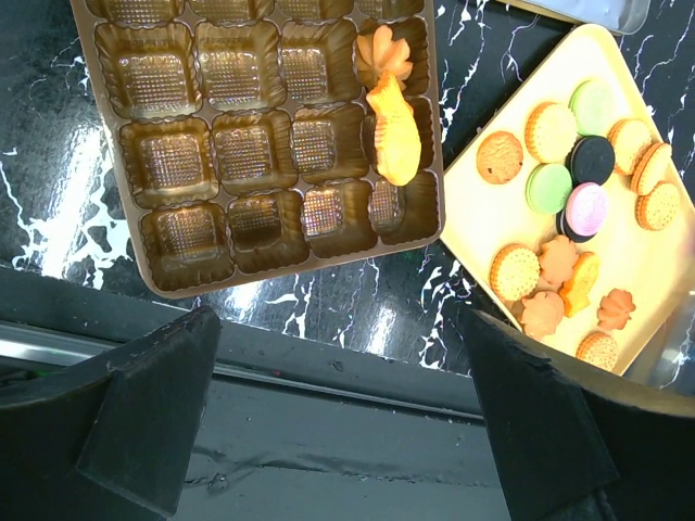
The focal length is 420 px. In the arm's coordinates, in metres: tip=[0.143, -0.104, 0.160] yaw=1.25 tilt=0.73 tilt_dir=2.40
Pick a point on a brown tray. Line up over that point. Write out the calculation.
Brown tray: at (237, 116)
Where the gripper would land: (284, 263)
Gap right in the image ~ -0.020 m
Gap up in the image ~ 0.082 m
Image right, in the arm's axes = (cos(yaw), sin(yaw)) = (cos(1.25), sin(1.25)) = (0.315, 0.949)
Image up, in the arm's axes = (-sin(yaw), cos(yaw)) = (-0.949, 0.315)
Move = gap right * image right + gap up * image up = -0.020 * (0.315, 0.949) + 0.082 * (-0.949, 0.315) = (-0.084, 0.007) m
Target = tip + move = (0.143, -0.104) + (-0.084, 0.007) = (0.059, -0.097) m
Distance to move = sqrt((-0.084)**2 + 0.007**2) = 0.084 m
Lined up already (within 0.02 m)? 0.084 >= 0.02, so no
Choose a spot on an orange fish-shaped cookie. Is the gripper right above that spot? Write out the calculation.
Orange fish-shaped cookie: at (396, 136)
Where the gripper would land: (284, 263)
Gap right in the image ~ 0.062 m
Gap up in the image ~ 0.070 m
Image right, in the arm's axes = (cos(yaw), sin(yaw)) = (cos(1.25), sin(1.25)) = (0.315, 0.949)
Image up, in the arm's axes = (-sin(yaw), cos(yaw)) = (-0.949, 0.315)
Move = gap right * image right + gap up * image up = 0.062 * (0.315, 0.949) + 0.070 * (-0.949, 0.315) = (-0.047, 0.081) m
Target = tip + move = (0.143, -0.104) + (-0.047, 0.081) = (0.096, -0.023) m
Distance to move = sqrt((-0.047)**2 + 0.081**2) = 0.094 m
Lined up (within 0.02 m)? 0.094 >= 0.02, so no
